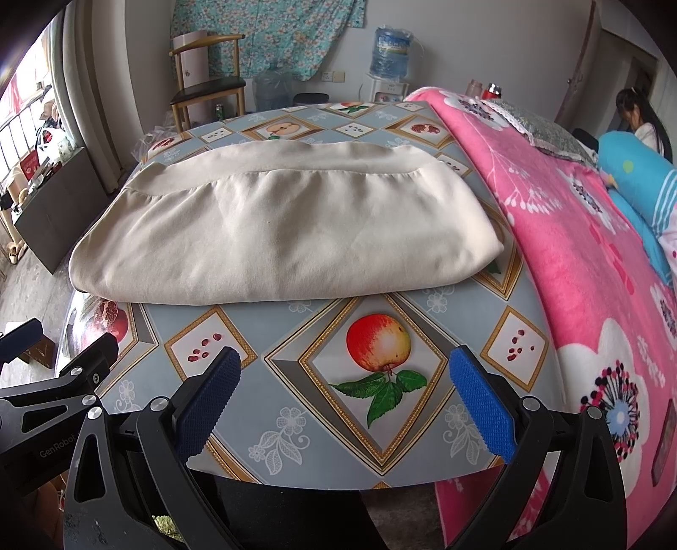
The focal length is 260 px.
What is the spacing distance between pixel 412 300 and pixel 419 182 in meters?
0.16

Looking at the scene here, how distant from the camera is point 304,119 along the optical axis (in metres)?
0.48

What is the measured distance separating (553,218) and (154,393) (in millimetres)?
549

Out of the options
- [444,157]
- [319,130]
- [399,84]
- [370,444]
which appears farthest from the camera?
[399,84]

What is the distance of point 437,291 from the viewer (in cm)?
24.8

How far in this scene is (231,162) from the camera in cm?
28.6

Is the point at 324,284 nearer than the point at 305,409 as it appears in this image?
No

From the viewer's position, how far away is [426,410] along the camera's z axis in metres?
0.18

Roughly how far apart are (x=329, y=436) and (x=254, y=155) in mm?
315

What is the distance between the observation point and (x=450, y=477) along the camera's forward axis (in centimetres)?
14.9

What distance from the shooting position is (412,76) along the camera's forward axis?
142.8 cm

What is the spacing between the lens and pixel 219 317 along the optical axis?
21.2 cm

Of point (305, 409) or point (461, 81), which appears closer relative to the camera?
point (305, 409)

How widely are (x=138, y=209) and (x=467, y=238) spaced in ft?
1.32

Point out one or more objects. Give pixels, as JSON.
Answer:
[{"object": "pink blanket", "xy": [571, 237]}]

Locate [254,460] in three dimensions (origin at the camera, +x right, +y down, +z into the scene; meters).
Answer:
(-0.067, 0.134, 0.148)

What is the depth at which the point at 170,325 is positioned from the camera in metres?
0.20

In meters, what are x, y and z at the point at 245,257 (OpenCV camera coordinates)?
(-0.084, -0.017, 0.208)
